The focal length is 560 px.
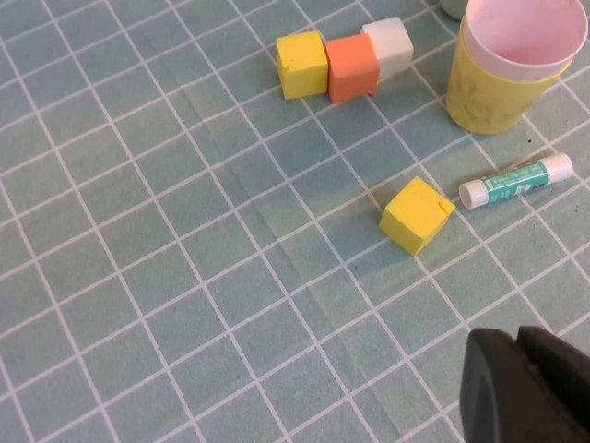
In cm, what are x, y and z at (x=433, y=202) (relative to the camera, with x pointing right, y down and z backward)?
(9.4, -1.7, -38.6)

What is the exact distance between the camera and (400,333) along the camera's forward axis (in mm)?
389

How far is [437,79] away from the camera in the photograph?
1.530ft

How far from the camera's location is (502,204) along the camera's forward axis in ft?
1.393

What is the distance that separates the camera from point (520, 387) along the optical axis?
89 millimetres

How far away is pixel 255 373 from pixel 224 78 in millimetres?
242

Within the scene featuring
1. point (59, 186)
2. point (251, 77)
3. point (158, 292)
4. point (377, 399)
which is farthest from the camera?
point (251, 77)

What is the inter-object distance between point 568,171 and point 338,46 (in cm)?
19.5

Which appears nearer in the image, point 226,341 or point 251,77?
point 226,341

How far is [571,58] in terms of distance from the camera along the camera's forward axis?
1.185ft

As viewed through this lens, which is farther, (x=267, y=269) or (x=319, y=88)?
(x=319, y=88)

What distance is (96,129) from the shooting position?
0.454m

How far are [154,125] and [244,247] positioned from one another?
0.426ft

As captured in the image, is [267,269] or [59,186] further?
[59,186]

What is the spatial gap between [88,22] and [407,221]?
33.2cm

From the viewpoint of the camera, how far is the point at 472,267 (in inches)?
16.00

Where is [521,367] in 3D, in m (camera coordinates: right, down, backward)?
(0.038, 0.023, -0.094)

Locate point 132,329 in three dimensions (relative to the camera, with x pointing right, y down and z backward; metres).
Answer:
(-0.114, 0.071, -0.392)

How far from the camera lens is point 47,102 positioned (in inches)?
18.26

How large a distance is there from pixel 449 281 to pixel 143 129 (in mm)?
265

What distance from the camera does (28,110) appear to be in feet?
1.513

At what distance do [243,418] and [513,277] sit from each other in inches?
8.36

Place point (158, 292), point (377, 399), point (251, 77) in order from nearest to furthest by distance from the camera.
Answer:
point (377, 399) < point (158, 292) < point (251, 77)
